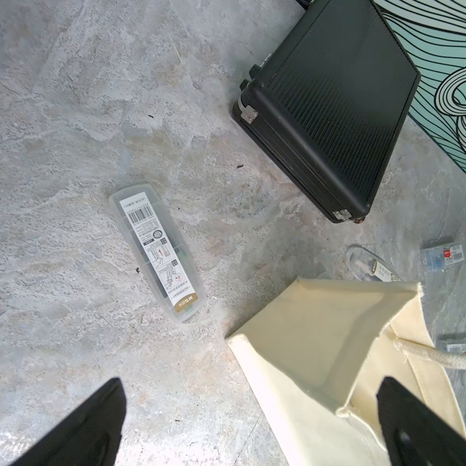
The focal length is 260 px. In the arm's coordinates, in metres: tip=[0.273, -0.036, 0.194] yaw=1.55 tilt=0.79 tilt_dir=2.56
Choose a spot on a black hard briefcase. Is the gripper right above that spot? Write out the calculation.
Black hard briefcase: at (326, 104)
Spot straight below the gripper: (160, 323)
Offset right in the image ~ 0.174 m
Offset up in the image ~ 0.243 m
Image right, in the arm's axes = (cos(yaw), sin(yaw)) = (cos(1.55), sin(1.55)) = (0.021, 1.000)
Image up, in the arm's axes = (-sin(yaw), cos(yaw)) = (-1.000, 0.021)
Move = offset right * image right + offset up * image up = 0.174 * (0.021, 1.000) + 0.243 * (-1.000, 0.021) = (-0.239, 0.179) m
New position = tip + move = (0.273, -0.036) + (-0.239, 0.179) = (0.034, 0.143) m
Length of the move = sqrt((-0.239)**2 + 0.179**2) = 0.299 m
Lined up (within 0.02 m)? 0.299 >= 0.02, so no
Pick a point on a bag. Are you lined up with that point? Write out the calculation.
Bag: at (306, 342)
Spot straight below the gripper: (160, 323)
Offset right in the image ~ 0.106 m
Offset up in the image ~ -0.011 m
Image right, in the arm's axes = (cos(yaw), sin(yaw)) = (cos(1.55), sin(1.55)) = (0.021, 1.000)
Image up, in the arm's axes = (-sin(yaw), cos(yaw)) = (-1.000, 0.021)
Move = offset right * image right + offset up * image up = 0.106 * (0.021, 1.000) + (-0.011) * (-1.000, 0.021) = (0.013, 0.106) m
New position = tip + move = (0.273, -0.036) + (0.013, 0.106) = (0.286, 0.070) m
Length of the move = sqrt(0.013**2 + 0.106**2) = 0.107 m
Lined up (within 0.02 m)? 0.107 >= 0.02, so no
